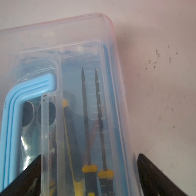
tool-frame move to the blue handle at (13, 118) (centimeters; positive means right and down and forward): (-7.0, -2.4, 2.3)
